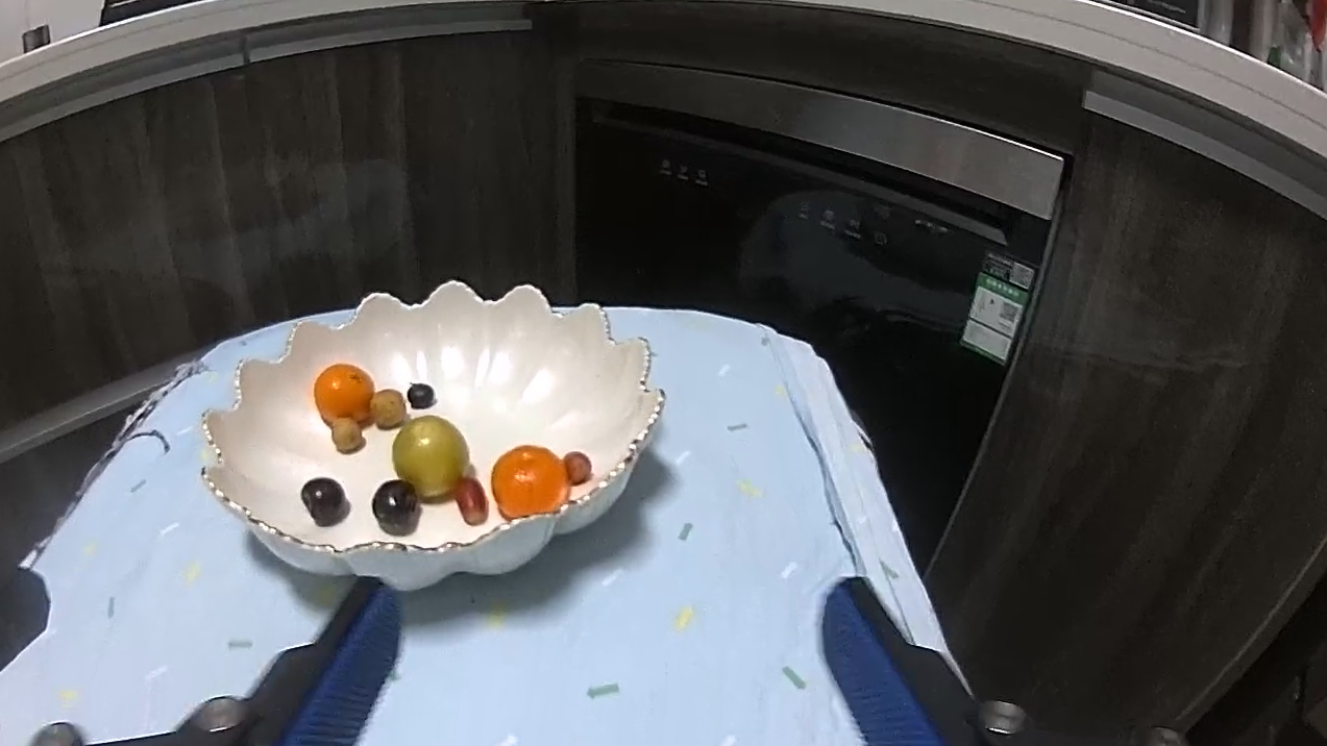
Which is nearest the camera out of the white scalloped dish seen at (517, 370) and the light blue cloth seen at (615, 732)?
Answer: The light blue cloth
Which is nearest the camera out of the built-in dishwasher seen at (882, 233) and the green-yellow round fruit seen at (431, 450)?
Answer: The green-yellow round fruit
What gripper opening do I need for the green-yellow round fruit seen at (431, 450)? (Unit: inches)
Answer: About 1.8 in
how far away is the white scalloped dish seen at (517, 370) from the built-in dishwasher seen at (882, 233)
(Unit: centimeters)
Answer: About 32.1 cm
